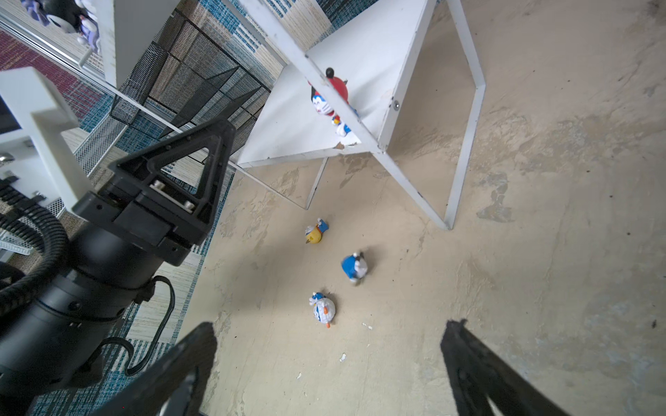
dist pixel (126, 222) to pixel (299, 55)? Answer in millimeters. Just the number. 137
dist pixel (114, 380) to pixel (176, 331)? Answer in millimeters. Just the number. 154
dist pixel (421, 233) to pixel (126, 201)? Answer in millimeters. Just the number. 288
